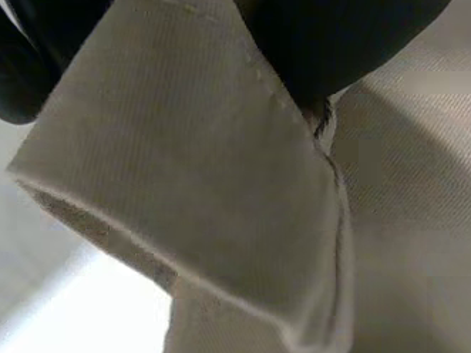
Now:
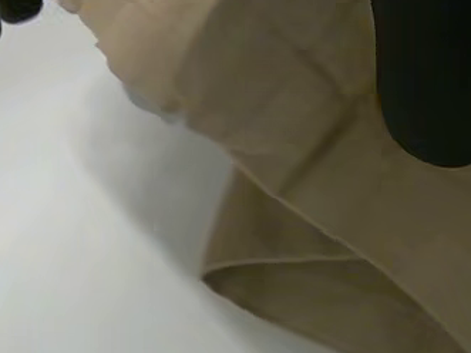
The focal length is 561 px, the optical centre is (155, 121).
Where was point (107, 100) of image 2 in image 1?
out of view
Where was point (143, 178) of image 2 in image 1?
out of view
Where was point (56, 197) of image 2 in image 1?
out of view
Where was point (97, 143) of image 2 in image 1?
out of view
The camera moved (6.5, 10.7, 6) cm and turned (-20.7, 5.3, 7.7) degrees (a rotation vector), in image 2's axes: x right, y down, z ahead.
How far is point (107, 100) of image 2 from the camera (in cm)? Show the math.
In image 1: out of view, so can't triangulate
Estimated depth ≈ 29.3 cm
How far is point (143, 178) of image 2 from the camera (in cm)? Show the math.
In image 1: out of view, so can't triangulate
Estimated depth ≈ 23.7 cm
